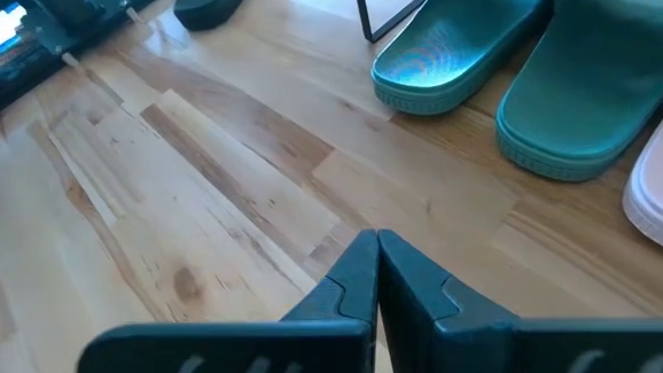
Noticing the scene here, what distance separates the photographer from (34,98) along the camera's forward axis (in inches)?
19.80

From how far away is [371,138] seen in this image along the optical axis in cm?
30.5

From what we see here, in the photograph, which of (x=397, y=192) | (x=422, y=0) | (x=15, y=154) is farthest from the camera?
(x=15, y=154)

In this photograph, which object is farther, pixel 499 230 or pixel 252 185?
pixel 252 185

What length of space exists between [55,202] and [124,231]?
107 millimetres

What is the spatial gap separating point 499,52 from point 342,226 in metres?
0.183

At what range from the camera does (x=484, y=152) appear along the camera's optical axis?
0.881 ft

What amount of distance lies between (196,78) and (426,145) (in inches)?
11.01

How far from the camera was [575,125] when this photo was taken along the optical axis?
0.230m

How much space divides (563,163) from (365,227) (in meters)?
0.132

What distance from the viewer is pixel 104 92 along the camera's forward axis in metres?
0.463

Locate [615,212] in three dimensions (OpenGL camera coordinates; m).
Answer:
(0.174, -0.016, -0.221)

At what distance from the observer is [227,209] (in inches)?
12.08

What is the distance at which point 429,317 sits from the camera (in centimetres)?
6.0

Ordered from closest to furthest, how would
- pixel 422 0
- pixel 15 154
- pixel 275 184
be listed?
pixel 275 184 < pixel 422 0 < pixel 15 154

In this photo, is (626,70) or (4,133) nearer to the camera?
(626,70)

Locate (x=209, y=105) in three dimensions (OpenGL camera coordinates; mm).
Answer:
(-127, 85, -391)

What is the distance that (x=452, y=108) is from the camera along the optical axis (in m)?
0.298

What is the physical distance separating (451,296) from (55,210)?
41.6 cm

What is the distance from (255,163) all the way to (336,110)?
0.086m

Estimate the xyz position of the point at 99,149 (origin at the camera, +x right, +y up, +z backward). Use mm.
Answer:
(-247, 39, -401)

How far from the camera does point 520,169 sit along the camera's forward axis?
25.3 cm

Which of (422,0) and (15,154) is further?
(15,154)
